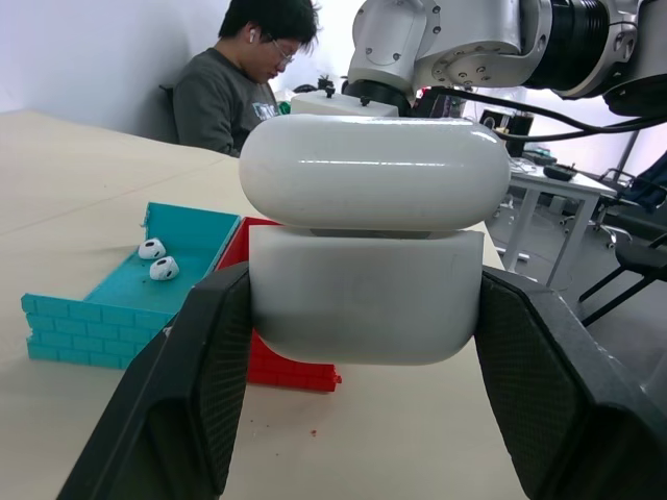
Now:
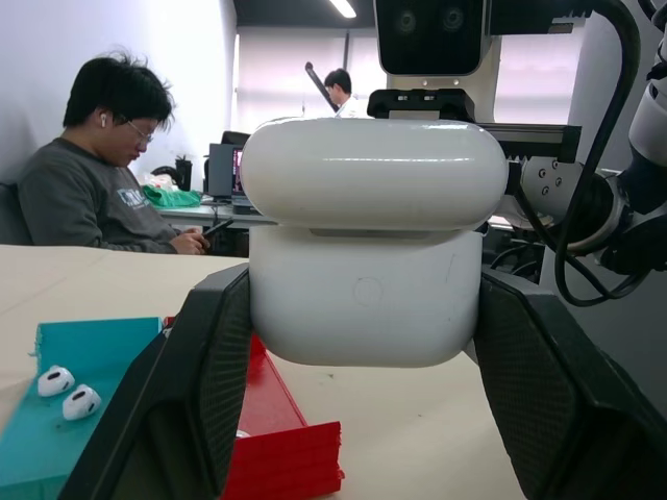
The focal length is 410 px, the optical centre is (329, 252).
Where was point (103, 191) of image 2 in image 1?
[240, 102]
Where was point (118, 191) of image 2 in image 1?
[253, 104]
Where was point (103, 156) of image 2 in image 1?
[246, 71]
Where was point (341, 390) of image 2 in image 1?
hidden
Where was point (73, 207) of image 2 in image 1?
[213, 114]
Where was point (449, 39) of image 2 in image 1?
out of view
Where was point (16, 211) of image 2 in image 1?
[170, 112]
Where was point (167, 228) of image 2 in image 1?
hidden
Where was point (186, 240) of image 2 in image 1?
hidden
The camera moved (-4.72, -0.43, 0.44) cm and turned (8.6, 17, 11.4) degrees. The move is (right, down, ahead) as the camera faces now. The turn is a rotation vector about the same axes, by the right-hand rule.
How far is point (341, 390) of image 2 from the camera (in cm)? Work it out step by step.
In image 1: hidden, so can't triangulate
Estimated depth: about 30.4 cm
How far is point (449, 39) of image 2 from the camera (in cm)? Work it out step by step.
In image 1: out of view, so can't triangulate
Estimated depth: about 14.5 cm
